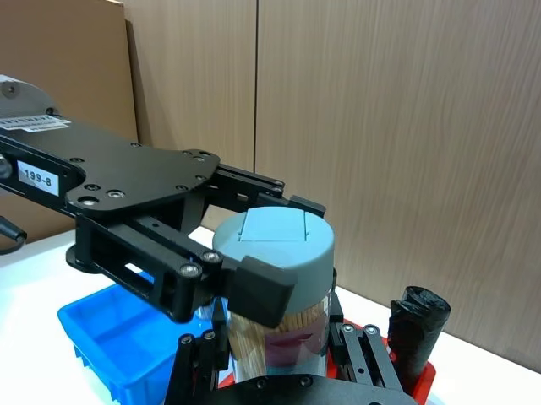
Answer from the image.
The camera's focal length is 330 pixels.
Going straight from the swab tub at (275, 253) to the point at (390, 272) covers 51 cm.
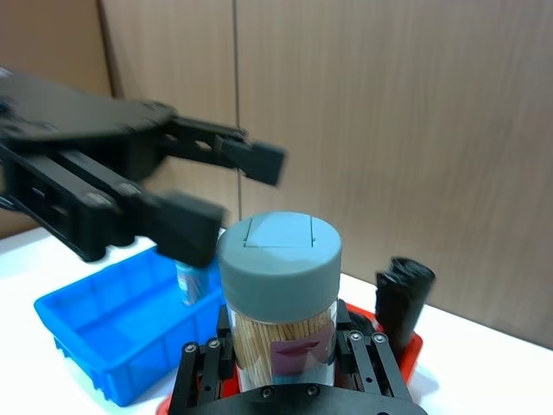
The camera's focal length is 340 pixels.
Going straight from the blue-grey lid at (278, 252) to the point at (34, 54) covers 84 cm.
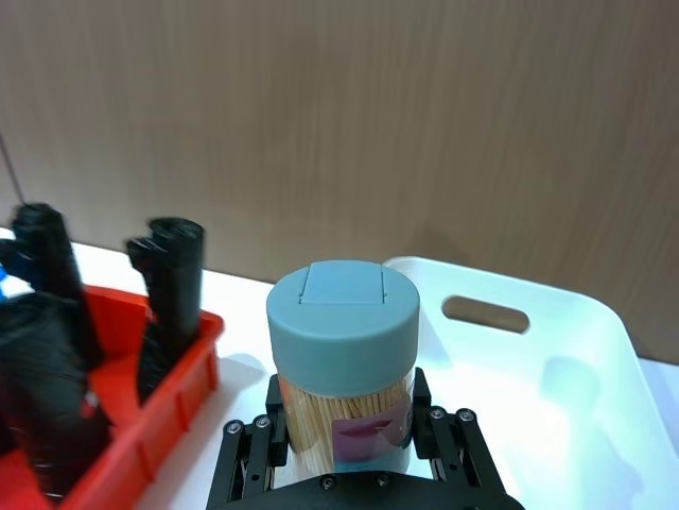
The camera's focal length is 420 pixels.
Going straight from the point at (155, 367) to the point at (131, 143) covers 30 cm.
